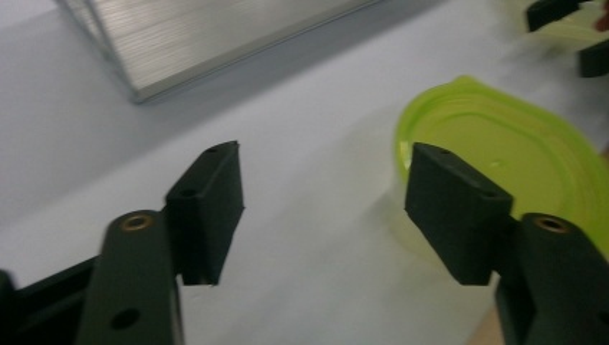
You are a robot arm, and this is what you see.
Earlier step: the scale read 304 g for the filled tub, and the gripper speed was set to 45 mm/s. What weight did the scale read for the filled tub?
The scale read 304 g.
Point (230,189) — depth? Measure in m.
0.098 metres
closer to camera: the point at (519,144) or point (163,61)?
The point at (519,144)
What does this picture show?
Dark gripper fingers are held open above a white surface, with a lime-green lidded container on the right and a silvery metal object at the top left.
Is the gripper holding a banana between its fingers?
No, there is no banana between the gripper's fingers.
Which has the lower depth value, point (316,154) or point (546,166)?
Point (546,166)
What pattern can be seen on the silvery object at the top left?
It has straight parallel lines running along it.
